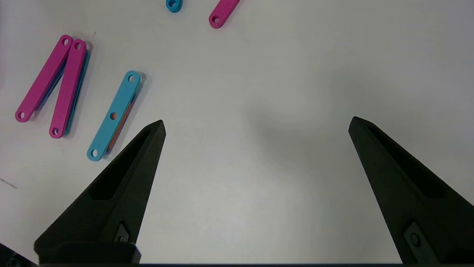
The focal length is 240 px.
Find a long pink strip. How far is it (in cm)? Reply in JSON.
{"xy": [52, 68], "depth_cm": 30.8}
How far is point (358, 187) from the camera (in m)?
0.247
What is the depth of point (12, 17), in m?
0.341
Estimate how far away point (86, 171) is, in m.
0.301
